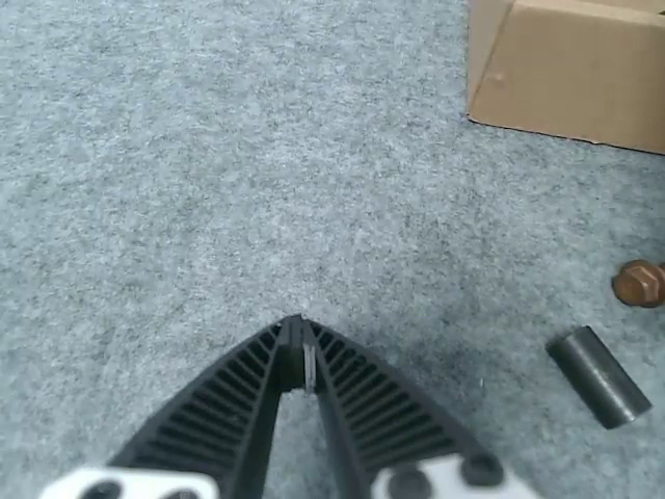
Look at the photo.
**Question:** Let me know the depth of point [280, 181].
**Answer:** 8.8 in

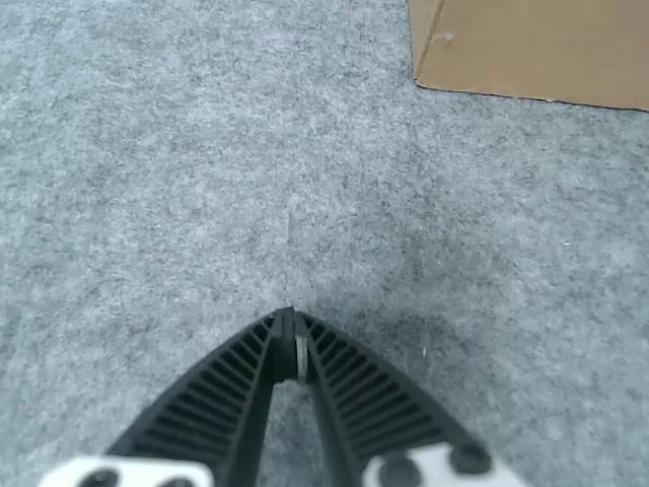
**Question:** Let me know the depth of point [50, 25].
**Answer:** 8.5 in

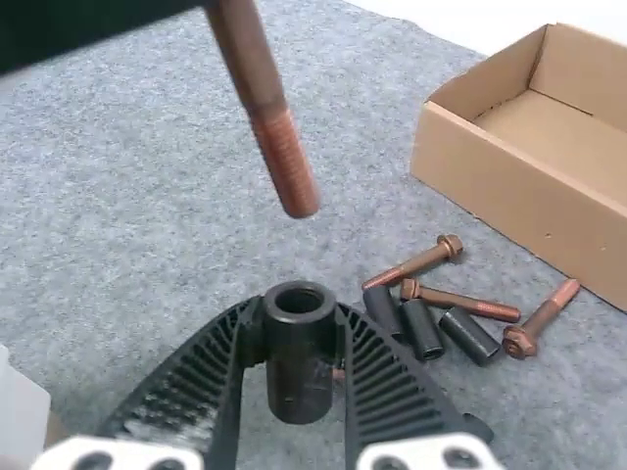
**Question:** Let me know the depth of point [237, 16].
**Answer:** 3.4 in

